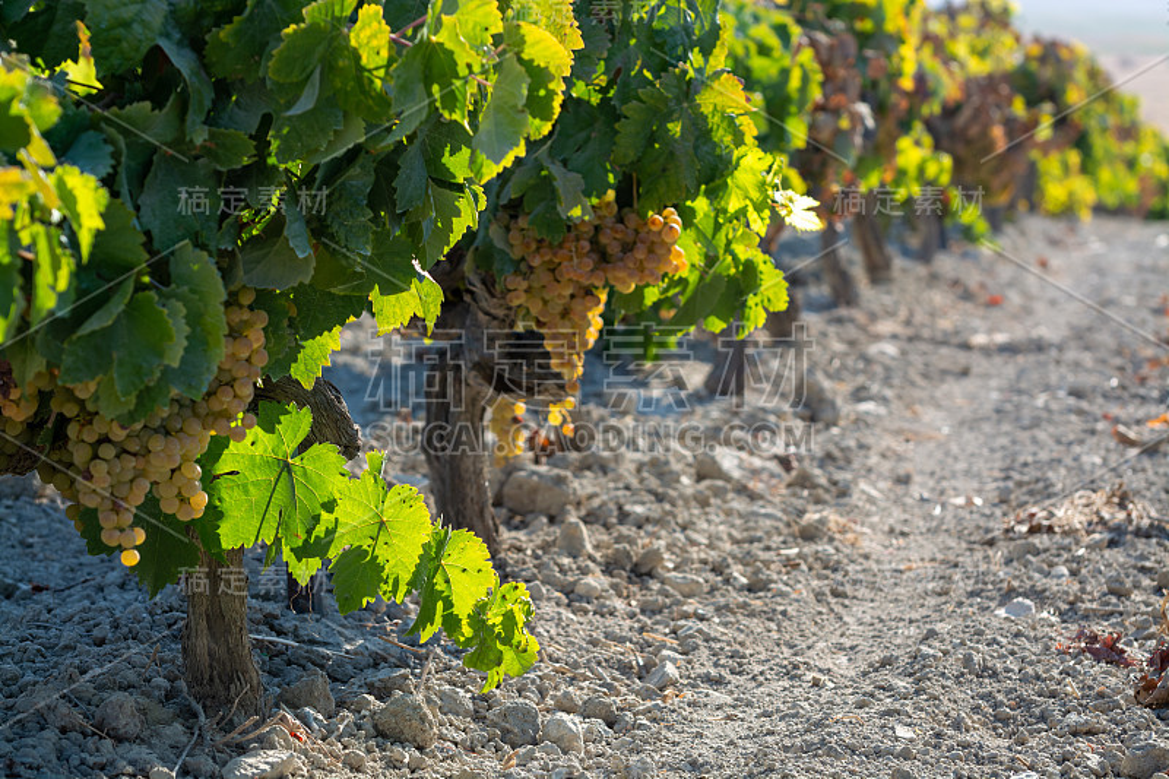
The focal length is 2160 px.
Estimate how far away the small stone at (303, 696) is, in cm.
620.7
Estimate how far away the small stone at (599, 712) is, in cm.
685.9
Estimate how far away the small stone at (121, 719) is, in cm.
548.8
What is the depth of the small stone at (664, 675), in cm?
734.4
